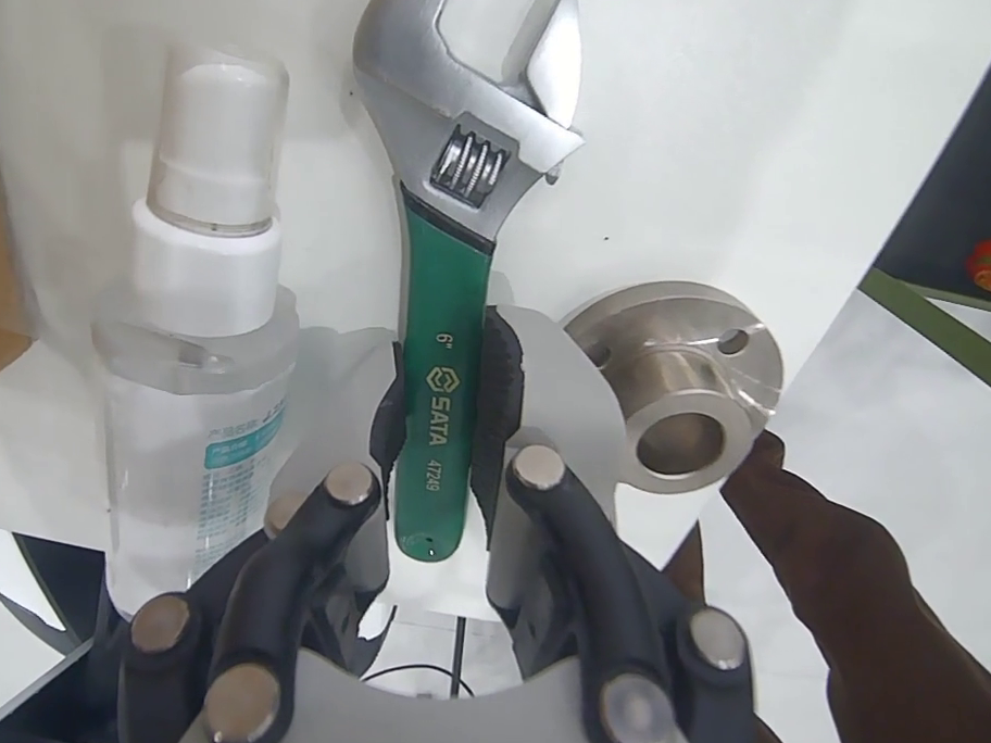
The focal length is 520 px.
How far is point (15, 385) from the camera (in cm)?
14.4
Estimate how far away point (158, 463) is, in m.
0.10
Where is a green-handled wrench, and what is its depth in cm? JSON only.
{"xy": [467, 143], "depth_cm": 9.4}
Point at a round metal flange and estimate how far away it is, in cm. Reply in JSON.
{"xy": [694, 374], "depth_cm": 10.7}
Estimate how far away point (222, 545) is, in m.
0.12
